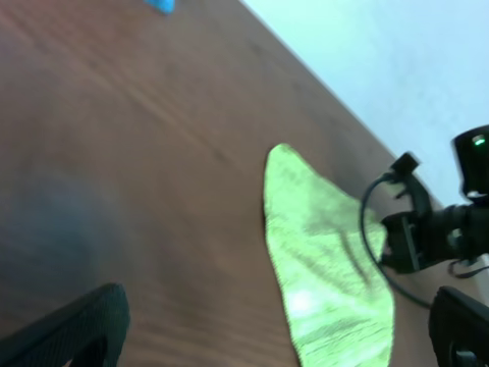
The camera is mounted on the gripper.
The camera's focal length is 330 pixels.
### how much left or right till im lined up with the green cloth at x=337, y=297
About 2.7in to the right.

### In this picture, how far from the camera is the green cloth at x=337, y=297?
I'd say 14.3in.

